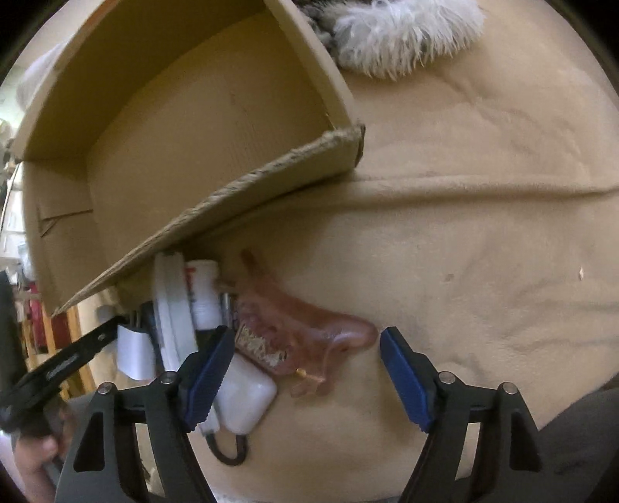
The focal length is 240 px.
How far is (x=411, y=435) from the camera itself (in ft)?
0.358

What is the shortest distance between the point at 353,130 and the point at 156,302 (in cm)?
14.0

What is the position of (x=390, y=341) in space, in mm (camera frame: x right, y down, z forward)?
(37, 33, 99)

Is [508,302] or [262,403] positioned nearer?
[508,302]

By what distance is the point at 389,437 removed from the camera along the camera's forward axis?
0.113 m

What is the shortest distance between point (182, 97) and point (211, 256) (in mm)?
135

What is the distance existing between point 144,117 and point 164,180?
2.94 inches

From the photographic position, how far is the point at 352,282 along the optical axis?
0.409 ft

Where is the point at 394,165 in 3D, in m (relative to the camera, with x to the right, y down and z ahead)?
(0.049, -0.058, 0.119)

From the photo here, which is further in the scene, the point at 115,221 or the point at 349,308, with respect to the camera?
the point at 115,221

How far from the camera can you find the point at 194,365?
0.079 m

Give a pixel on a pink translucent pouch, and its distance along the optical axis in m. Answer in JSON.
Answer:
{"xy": [309, 329], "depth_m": 0.127}

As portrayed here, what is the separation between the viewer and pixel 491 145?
3.92 inches

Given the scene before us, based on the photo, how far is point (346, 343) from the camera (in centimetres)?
12.2

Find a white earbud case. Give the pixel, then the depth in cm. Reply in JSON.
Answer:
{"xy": [247, 398], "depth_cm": 12.7}

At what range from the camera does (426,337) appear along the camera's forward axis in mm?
111

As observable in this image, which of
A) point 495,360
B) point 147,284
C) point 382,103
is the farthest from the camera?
point 147,284

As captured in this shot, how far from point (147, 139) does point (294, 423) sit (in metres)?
0.250

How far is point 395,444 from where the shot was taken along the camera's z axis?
11.1 cm
